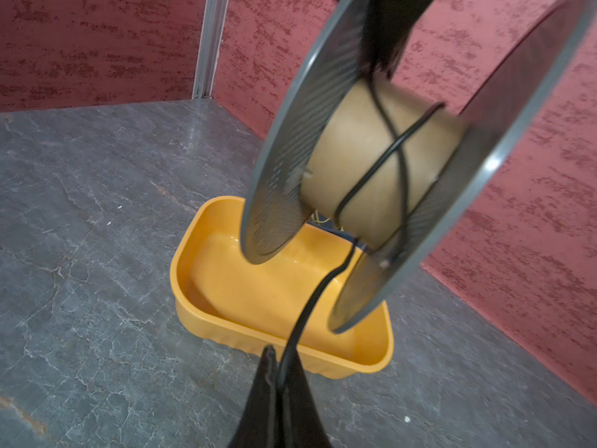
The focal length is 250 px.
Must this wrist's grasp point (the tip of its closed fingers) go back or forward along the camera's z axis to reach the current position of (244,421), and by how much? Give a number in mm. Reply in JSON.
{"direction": "back", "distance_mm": 32}

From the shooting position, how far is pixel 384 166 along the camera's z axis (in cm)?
13.6

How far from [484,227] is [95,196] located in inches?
24.27

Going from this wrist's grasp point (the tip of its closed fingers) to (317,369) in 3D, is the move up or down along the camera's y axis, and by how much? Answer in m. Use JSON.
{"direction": "down", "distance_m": 0.093}

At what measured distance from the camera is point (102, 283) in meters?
0.249

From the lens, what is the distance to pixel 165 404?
213 millimetres

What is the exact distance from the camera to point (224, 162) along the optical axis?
48.2 centimetres

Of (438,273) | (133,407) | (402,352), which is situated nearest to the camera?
(133,407)

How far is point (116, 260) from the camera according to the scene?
0.270 metres

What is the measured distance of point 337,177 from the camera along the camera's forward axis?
14.6cm

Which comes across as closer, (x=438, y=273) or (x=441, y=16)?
(x=441, y=16)

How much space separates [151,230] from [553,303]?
0.647 metres

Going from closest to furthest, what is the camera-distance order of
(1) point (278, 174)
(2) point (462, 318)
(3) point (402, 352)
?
1. (1) point (278, 174)
2. (3) point (402, 352)
3. (2) point (462, 318)

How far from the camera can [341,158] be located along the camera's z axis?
5.55 inches

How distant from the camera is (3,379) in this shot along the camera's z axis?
0.175 m

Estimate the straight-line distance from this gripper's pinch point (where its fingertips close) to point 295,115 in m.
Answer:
0.091

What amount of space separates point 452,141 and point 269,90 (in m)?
0.540

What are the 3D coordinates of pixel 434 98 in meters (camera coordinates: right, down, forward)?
(0.221, -0.196, 0.436)

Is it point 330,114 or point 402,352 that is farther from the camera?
point 402,352

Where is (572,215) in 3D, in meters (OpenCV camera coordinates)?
(0.401, -0.012, 0.414)

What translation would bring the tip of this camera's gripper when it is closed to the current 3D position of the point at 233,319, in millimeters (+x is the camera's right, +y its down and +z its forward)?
(-65, 54, 189)

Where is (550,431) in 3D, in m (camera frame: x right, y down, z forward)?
(0.346, 0.268, 0.392)

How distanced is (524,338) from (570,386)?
0.079 metres

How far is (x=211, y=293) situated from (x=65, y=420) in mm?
150

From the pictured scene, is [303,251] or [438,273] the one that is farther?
[438,273]

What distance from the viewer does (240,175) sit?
1.558 ft

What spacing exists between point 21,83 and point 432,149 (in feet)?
1.984
